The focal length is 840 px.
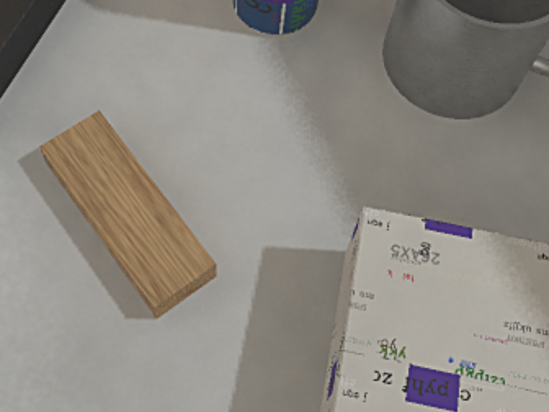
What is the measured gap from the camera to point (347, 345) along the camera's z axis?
36.9 centimetres

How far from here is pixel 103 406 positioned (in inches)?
16.34

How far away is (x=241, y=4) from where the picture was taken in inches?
19.18

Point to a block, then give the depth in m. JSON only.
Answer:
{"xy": [129, 213], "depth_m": 0.432}

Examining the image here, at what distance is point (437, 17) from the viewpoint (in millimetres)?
417
